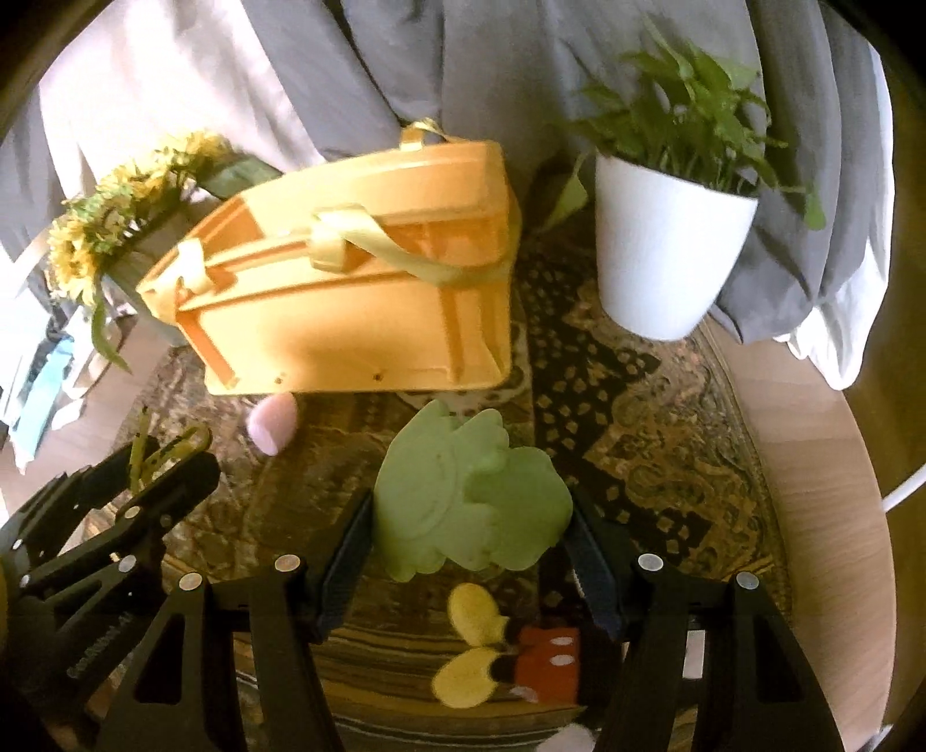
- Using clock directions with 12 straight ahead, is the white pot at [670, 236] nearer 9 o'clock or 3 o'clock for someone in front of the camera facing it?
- 9 o'clock
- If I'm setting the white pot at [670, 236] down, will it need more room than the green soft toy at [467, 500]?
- yes
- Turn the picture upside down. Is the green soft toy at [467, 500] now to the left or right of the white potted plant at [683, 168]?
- right
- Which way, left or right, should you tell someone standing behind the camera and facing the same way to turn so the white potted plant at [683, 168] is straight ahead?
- right
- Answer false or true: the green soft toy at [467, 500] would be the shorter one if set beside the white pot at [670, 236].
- true
